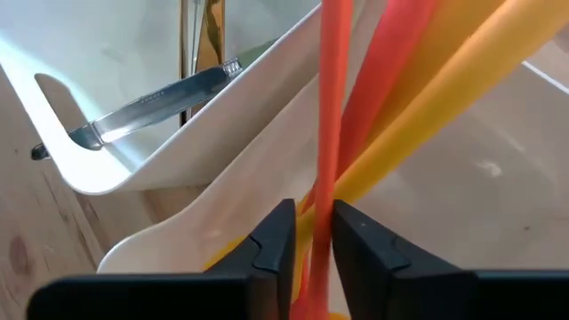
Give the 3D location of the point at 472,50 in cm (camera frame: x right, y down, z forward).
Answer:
(5.9, -3.5, 9.2)

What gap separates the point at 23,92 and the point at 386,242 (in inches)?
7.02

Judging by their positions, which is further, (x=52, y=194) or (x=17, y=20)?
(x=52, y=194)

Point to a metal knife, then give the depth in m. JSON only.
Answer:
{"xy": [151, 101], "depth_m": 0.165}

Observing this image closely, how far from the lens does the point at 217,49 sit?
0.172m

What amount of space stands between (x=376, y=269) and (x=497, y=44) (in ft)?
0.262

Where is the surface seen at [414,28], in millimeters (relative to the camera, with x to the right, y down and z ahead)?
(47, -50, 109)

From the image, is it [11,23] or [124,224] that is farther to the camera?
[124,224]

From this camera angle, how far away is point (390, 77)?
11.3 cm

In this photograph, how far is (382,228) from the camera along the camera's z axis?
7.8 centimetres

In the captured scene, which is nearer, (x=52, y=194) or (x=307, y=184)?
(x=307, y=184)

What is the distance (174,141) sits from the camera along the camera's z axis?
0.386ft

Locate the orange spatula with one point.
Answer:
(326, 106)

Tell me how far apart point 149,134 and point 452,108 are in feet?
0.604

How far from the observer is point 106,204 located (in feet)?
0.690

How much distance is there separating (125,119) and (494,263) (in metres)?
0.214

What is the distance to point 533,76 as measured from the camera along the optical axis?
0.158 meters

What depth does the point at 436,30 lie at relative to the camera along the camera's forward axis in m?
0.108

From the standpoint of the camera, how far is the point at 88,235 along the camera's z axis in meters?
0.209
